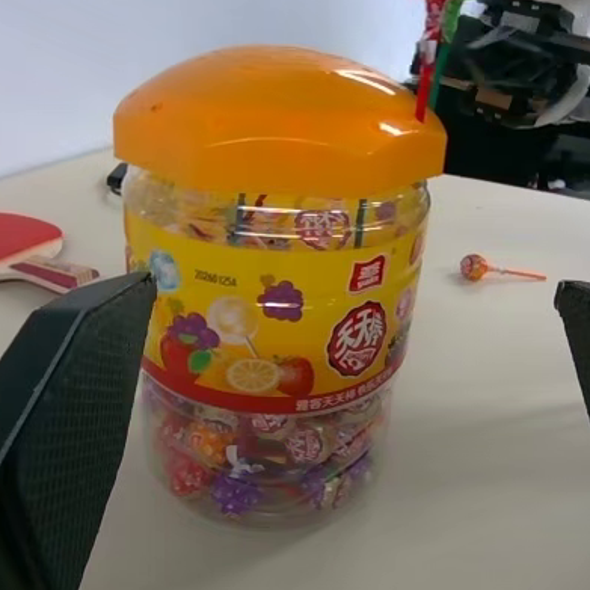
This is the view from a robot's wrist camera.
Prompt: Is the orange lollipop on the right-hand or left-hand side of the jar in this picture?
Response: Right

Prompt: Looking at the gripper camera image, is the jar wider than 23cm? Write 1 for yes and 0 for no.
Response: 0

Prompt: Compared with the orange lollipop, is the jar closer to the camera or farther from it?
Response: Closer

